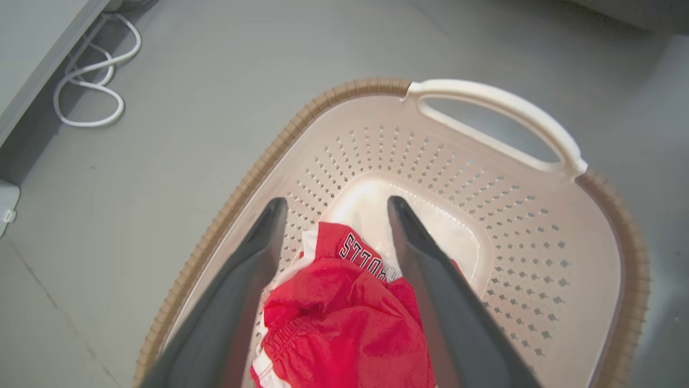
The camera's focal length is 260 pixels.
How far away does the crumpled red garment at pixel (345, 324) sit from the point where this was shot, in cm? 21.6 centimeters
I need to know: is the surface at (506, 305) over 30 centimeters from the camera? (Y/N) N
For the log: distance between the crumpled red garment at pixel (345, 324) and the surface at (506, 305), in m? 0.138 meters
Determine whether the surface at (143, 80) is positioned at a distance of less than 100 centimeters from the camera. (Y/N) Y
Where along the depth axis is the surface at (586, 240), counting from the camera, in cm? 16.1 centimeters
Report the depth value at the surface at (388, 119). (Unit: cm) 20.5 centimeters
